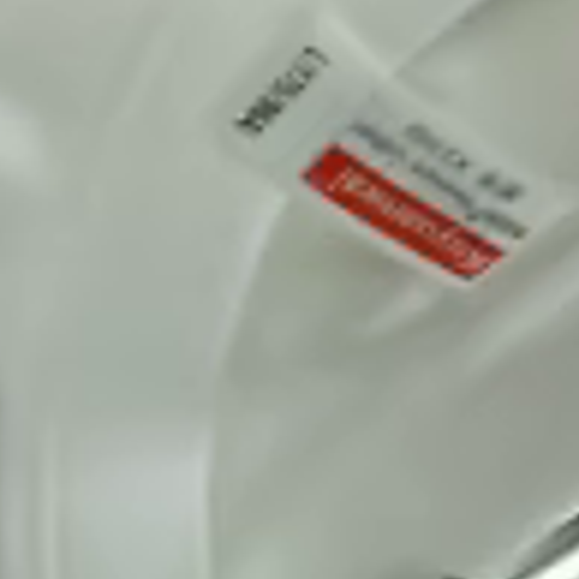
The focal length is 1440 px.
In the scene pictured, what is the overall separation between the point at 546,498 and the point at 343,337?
5.5cm

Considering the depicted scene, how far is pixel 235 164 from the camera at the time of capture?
21.3cm

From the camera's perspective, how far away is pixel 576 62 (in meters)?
0.23

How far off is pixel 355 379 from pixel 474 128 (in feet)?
0.15

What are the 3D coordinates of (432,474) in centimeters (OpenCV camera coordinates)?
(2.5, 3.3, 25.4)

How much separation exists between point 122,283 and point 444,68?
5.9cm

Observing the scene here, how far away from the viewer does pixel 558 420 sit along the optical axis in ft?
0.85

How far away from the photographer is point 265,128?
0.696 feet

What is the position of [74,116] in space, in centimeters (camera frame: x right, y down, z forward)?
(-3.1, -2.5, 20.7)

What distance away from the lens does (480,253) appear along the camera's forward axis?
0.24m

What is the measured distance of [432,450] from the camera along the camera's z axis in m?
0.25

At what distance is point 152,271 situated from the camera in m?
0.21

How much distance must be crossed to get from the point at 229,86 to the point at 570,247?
0.07 meters

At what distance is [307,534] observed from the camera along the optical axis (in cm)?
25.0

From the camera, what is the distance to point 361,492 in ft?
0.82

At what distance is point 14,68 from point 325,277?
5.9 cm

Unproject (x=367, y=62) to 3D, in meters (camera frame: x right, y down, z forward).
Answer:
(0.011, -0.033, 0.214)

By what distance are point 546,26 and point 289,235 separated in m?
0.05
